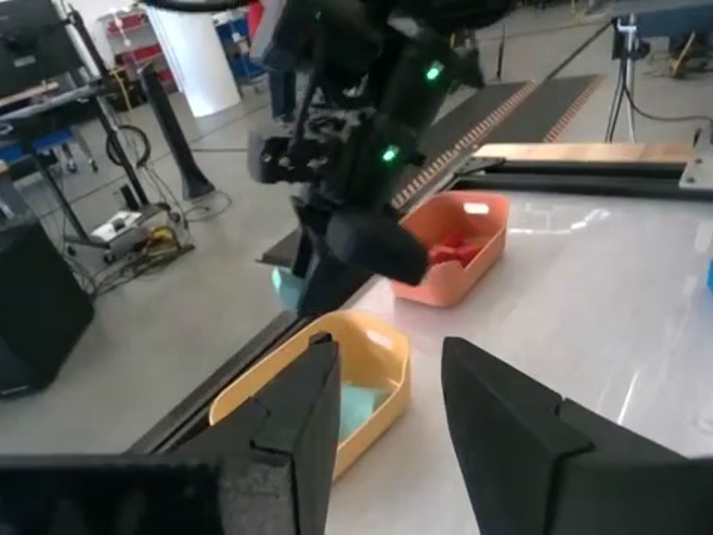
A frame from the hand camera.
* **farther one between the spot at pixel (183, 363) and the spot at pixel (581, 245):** the spot at pixel (183, 363)
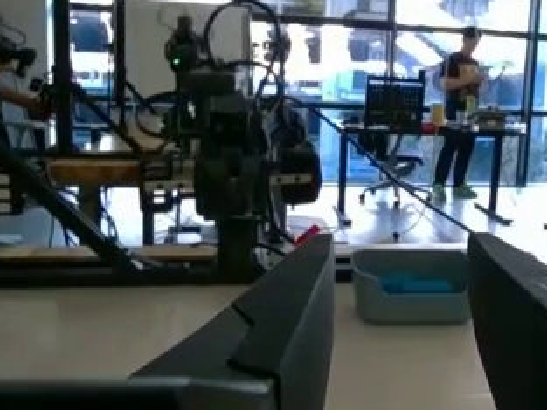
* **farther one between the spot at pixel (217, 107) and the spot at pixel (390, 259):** the spot at pixel (390, 259)
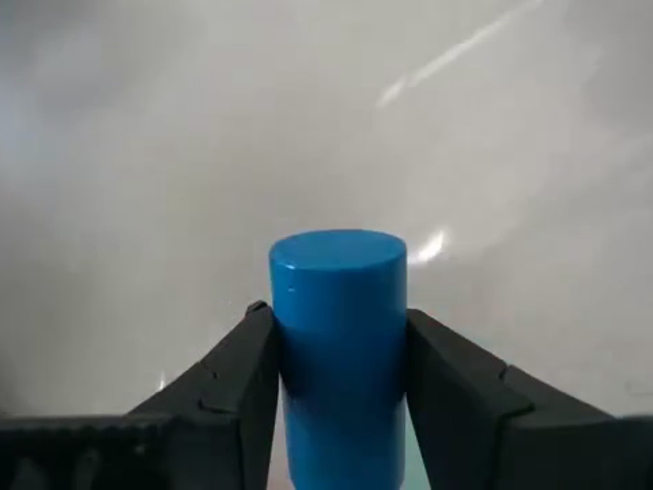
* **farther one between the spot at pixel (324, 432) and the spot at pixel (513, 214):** the spot at pixel (513, 214)
